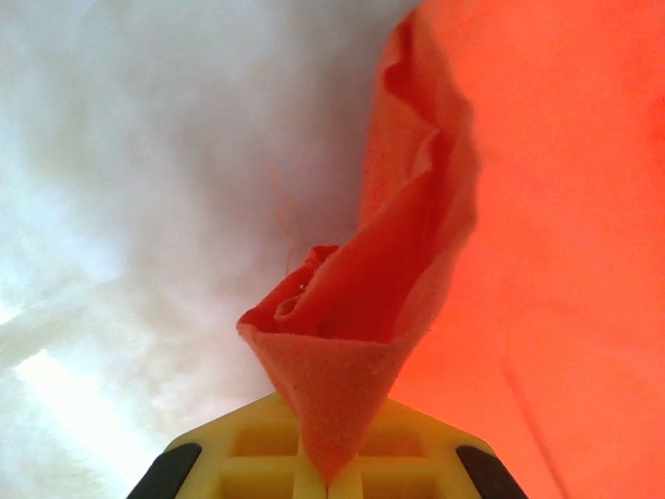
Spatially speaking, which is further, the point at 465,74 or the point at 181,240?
the point at 465,74

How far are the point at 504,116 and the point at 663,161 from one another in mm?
103

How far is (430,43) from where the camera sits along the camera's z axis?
15.1 cm

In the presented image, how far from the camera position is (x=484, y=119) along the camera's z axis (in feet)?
0.558

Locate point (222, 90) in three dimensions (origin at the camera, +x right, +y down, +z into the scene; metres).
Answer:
(-0.035, -0.051, 0.130)

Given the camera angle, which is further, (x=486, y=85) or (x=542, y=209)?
(x=542, y=209)

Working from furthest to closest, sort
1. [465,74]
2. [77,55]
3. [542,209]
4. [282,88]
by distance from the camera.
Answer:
[542,209] > [465,74] > [282,88] > [77,55]

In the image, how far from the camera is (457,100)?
0.506 feet

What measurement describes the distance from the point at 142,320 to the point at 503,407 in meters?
0.180

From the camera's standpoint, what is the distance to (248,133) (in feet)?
0.445

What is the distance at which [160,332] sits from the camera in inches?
5.40

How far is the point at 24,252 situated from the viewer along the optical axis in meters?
0.117

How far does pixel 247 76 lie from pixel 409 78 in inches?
2.33

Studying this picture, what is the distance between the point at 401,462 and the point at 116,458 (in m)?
0.124

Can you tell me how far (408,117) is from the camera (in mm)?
146

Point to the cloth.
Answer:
(353, 343)

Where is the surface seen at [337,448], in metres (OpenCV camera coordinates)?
(0.001, 0.030, 0.061)

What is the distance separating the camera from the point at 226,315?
0.145 metres
